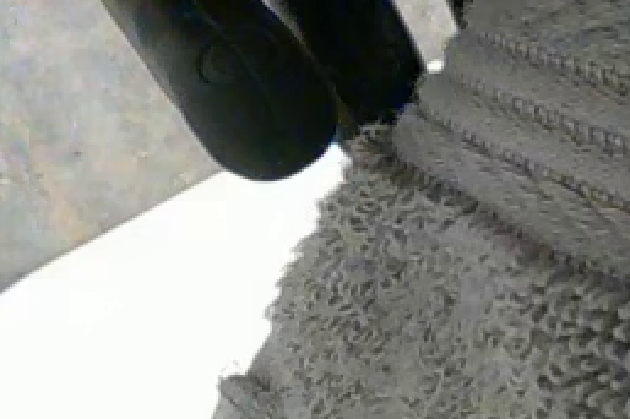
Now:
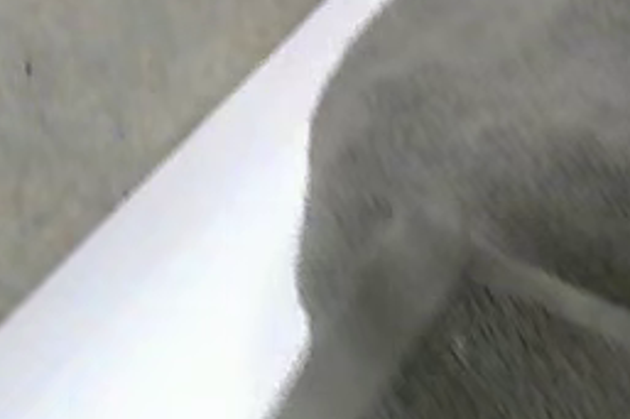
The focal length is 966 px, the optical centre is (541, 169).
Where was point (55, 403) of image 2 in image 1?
[294, 227]
